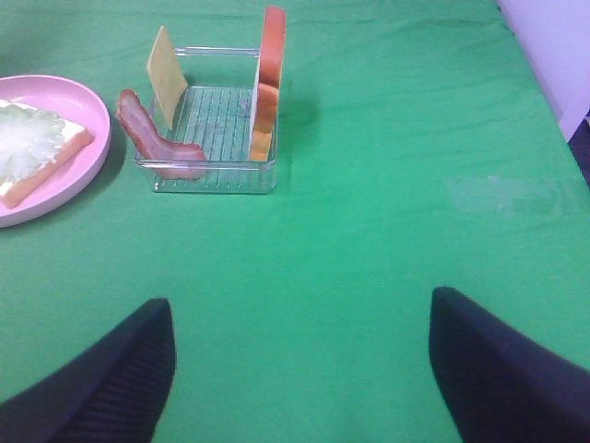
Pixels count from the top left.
[request] What's the along-axis gap between the gripper tips and the white bread slice near (x=76, y=136)? No need to be exact.
[reply] 15 in
[request] Approach-axis distance from fingertips to the bacon strip near (x=138, y=125), please. No need to be exact.
[reply] 13 in
[request] Give the horizontal offset in the image from the fingertips to the bacon strip near (x=138, y=125). No need to be exact.
[reply] 5 in left
